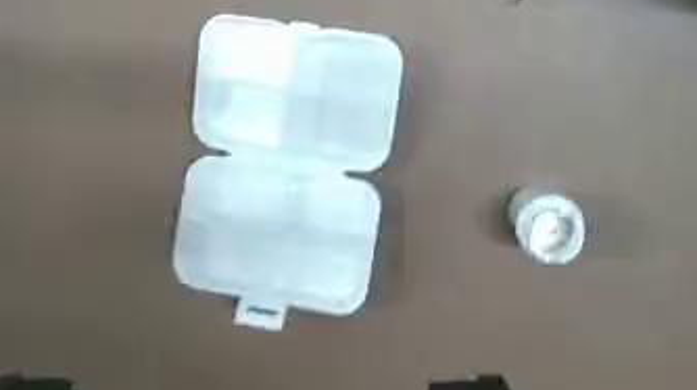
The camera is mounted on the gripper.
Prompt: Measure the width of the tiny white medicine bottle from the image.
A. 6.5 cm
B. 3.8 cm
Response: B

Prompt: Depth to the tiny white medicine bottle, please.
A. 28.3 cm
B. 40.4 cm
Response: B

